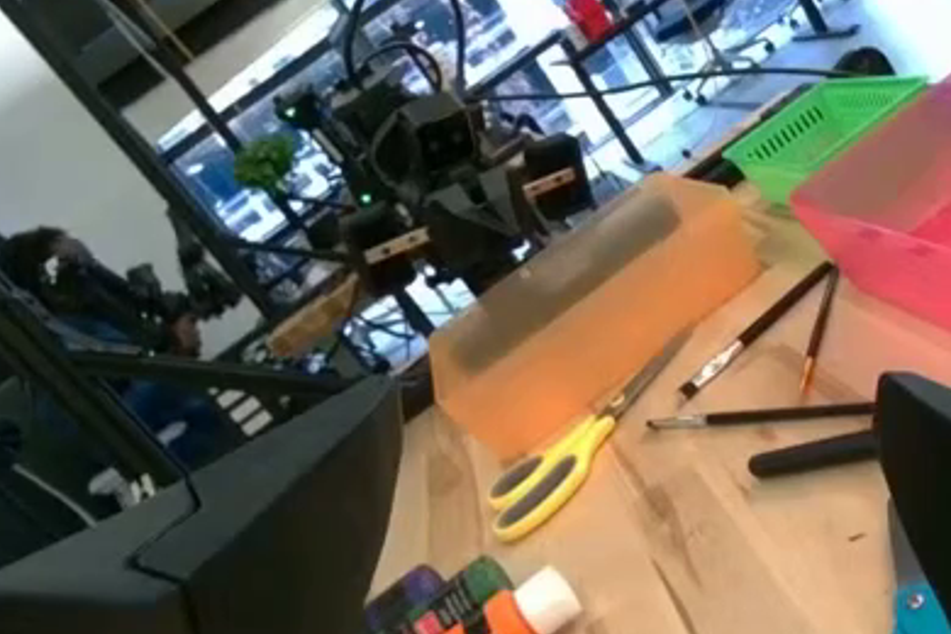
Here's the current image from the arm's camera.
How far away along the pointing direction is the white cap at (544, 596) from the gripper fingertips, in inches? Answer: about 7.9 in
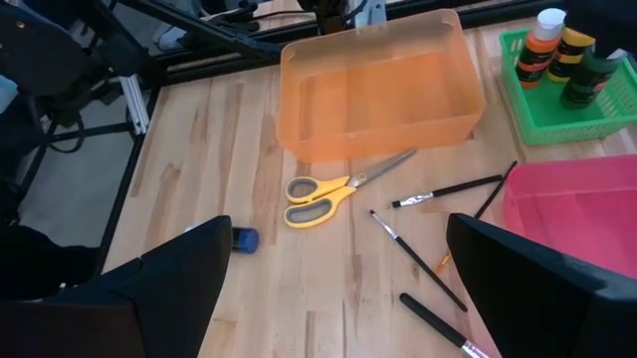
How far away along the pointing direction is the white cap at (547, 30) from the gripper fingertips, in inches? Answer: about 11.6 in
